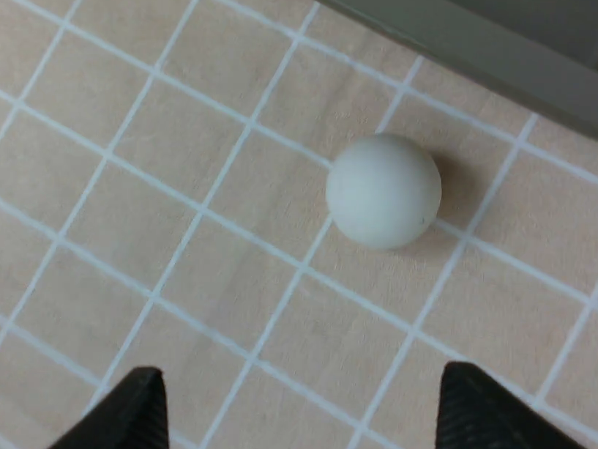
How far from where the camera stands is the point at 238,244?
0.26m

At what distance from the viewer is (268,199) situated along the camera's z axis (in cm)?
26.3

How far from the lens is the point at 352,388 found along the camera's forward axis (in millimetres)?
245

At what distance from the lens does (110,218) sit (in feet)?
0.89

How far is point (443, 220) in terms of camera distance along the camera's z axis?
0.25m

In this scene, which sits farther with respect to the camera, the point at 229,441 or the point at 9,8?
the point at 9,8

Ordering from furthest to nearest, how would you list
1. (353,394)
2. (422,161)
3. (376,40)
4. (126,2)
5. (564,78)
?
(126,2) > (376,40) > (353,394) > (422,161) > (564,78)

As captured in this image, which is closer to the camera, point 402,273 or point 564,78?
point 564,78

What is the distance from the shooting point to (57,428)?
0.26m

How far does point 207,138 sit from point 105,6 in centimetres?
7.7

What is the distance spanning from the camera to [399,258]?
9.90 inches

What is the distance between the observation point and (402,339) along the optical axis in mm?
246

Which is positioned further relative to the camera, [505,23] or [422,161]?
[505,23]

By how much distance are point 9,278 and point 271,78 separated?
0.449 feet

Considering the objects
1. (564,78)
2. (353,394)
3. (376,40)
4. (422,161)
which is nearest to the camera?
(564,78)

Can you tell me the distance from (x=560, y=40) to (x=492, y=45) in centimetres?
10.3

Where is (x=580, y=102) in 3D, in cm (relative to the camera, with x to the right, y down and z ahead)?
(6.7, -2.9, 16.1)

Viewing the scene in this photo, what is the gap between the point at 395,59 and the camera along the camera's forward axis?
26.4cm

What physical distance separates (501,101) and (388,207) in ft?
0.23

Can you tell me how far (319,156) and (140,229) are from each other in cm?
7.8

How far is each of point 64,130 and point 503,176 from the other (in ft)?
0.59

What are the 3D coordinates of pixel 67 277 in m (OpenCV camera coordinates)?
(-0.095, 0.022, 0.270)

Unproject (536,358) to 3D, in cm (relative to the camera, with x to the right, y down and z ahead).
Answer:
(8.4, 4.8, 23.8)
